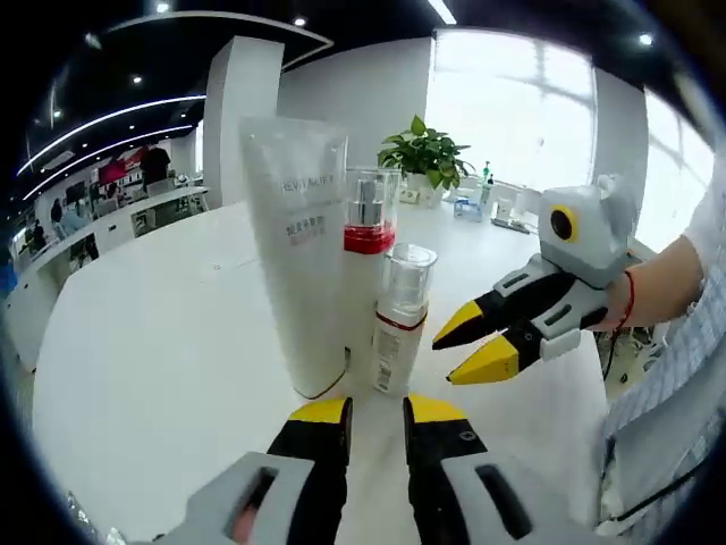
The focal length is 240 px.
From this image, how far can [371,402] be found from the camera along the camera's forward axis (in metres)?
0.179

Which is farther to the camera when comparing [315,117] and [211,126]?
[315,117]

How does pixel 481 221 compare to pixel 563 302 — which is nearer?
pixel 563 302

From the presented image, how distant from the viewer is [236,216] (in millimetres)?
644

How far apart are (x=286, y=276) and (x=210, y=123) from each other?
3.086 m

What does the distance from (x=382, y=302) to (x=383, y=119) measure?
269.7 cm

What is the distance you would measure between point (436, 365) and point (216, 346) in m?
0.227

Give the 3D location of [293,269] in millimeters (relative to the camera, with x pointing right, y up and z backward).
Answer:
(-35, 7, -100)

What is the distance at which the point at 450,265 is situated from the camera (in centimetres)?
42.9

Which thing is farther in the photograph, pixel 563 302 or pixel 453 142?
pixel 453 142

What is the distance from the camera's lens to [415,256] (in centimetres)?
13.8

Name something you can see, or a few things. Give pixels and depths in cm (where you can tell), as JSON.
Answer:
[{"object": "clear cap", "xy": [408, 276]}, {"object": "tall white tube", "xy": [302, 262], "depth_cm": 10.2}, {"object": "red band", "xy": [368, 241]}, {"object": "white table", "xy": [148, 340]}, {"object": "potted plant", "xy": [425, 152], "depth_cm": 83.9}]

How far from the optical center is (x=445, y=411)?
3.56 inches

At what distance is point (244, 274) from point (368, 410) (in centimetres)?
28.6

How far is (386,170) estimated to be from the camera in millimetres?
130

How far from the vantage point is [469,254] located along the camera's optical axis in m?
0.487

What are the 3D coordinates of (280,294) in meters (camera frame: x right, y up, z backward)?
(-0.042, -0.004, -0.104)

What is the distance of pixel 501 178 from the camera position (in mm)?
1868
